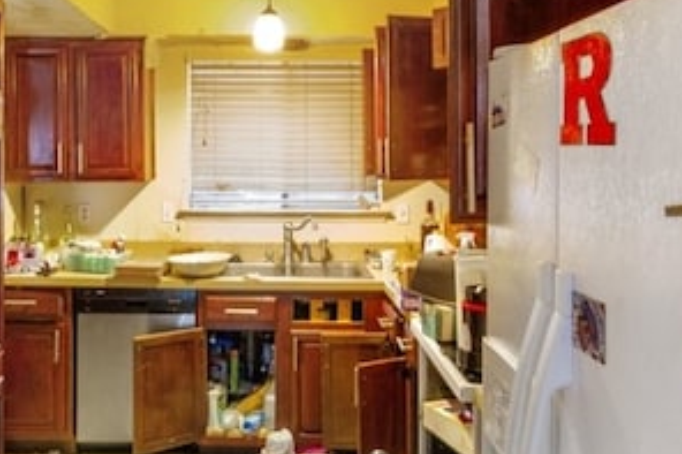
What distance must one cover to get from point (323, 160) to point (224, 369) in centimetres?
131

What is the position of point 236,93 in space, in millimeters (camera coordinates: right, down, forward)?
(-607, -766, 4350)

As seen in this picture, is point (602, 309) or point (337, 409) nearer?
point (602, 309)

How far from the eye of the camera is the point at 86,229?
4319mm

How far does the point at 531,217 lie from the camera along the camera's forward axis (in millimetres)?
1205

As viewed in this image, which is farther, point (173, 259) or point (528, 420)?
point (173, 259)

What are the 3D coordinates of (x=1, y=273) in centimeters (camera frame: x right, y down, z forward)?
(-106, 14, 229)

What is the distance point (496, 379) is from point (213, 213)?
3158 mm

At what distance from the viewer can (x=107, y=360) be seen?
12.0 ft

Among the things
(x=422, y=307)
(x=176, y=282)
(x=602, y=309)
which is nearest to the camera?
(x=602, y=309)

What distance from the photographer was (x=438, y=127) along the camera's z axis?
11.4 ft

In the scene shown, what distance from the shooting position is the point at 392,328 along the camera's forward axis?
3.38 meters

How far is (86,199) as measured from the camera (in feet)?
14.1

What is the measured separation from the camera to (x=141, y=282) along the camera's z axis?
3.67 metres

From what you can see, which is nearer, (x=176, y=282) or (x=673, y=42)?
(x=673, y=42)

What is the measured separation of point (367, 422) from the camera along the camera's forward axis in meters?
3.05

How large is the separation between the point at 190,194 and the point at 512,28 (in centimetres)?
298

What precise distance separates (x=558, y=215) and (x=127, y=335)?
2.93m

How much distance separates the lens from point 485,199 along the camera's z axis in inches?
64.2

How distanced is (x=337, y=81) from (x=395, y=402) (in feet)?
6.65

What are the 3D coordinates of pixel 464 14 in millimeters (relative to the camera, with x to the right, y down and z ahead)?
(248, -440, 1629)

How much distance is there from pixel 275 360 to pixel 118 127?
144cm

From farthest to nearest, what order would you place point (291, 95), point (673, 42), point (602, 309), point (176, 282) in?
point (291, 95) > point (176, 282) > point (602, 309) > point (673, 42)
